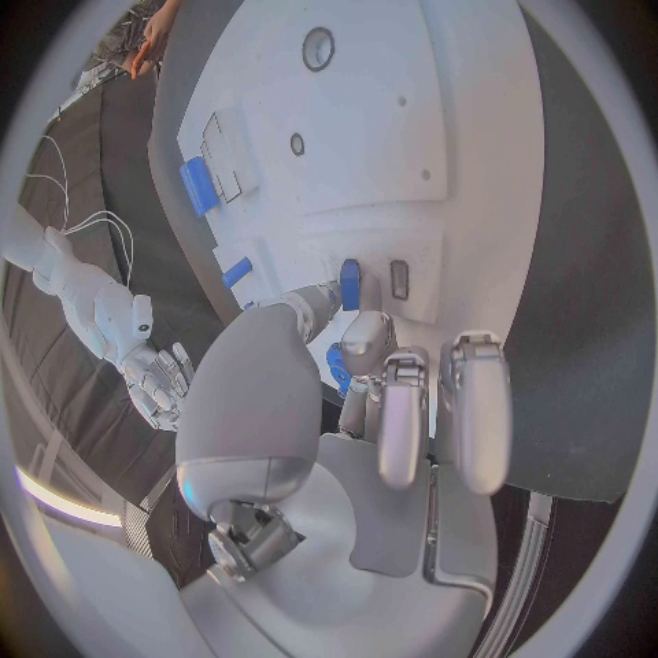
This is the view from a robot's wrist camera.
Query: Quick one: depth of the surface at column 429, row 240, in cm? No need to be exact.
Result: 9 cm
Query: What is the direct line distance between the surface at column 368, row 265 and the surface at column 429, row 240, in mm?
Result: 45 mm
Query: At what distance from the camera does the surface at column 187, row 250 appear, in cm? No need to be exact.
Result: 45 cm
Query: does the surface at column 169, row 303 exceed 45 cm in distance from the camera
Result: Yes
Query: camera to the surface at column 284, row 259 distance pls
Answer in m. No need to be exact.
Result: 0.19 m
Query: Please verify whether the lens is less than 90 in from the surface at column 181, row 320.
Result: Yes
